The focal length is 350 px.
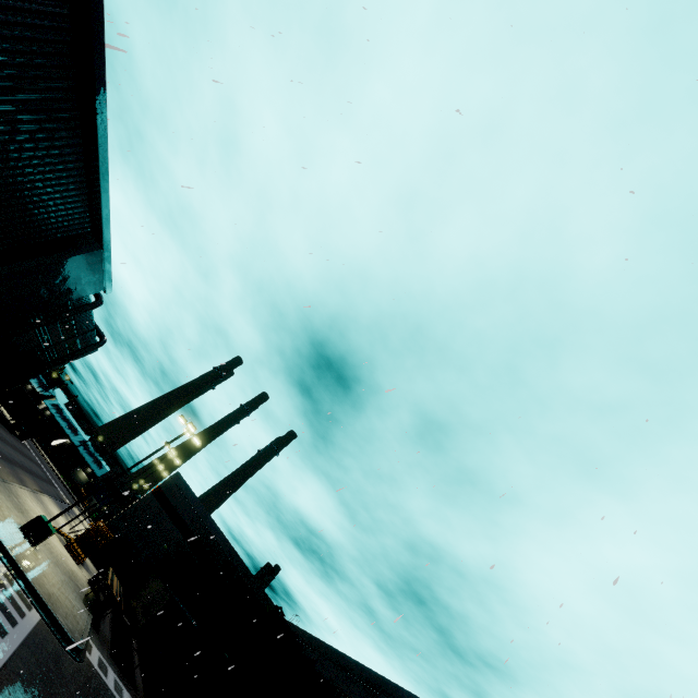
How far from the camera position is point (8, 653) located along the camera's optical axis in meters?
10.5

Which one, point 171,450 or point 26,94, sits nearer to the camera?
point 26,94

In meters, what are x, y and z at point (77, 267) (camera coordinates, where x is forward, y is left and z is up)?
(3.99, 3.10, 0.93)

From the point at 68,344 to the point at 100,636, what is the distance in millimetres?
47346

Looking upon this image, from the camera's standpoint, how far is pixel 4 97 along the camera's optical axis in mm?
2414

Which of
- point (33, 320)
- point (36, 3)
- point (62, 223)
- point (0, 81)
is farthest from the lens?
point (33, 320)

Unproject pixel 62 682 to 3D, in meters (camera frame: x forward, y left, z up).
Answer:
(12.59, 10.32, -12.02)

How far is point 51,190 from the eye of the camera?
3221 millimetres

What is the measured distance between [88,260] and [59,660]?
1823cm

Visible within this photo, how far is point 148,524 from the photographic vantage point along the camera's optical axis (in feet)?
129

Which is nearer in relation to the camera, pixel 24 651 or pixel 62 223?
pixel 62 223

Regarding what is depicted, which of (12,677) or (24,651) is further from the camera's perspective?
(24,651)

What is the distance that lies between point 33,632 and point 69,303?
44358 millimetres

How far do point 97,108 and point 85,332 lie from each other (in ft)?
213

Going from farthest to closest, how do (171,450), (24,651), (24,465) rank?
1. (24,465)
2. (171,450)
3. (24,651)

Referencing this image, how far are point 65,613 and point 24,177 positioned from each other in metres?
22.8

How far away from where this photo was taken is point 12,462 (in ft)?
110

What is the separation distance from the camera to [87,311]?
46500mm

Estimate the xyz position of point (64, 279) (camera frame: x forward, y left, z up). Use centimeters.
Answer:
(403, 328, 80)

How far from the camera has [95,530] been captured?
30469 millimetres

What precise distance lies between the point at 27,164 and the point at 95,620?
31340mm

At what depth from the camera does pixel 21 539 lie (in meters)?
18.2

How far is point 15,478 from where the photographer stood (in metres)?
30.0
